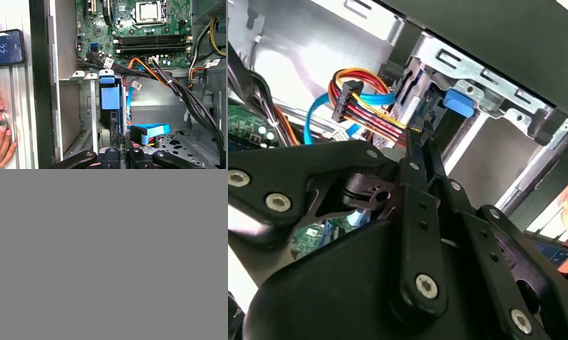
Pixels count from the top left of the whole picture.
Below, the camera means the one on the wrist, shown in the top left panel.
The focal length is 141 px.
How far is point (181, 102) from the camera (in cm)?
32.0
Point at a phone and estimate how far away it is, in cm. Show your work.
Position in the image: (10, 47)
Edges: (12, 29), (12, 64)
Apparent size = 64 - 29 = 35 px
True size ~ 8.0 cm
Depth = focal length * true size / apparent size = 141 * 8.0 / 35 = 32.2 cm
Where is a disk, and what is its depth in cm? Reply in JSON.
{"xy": [111, 106], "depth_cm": 16.9}
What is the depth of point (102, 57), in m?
0.306
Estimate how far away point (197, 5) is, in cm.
28.4
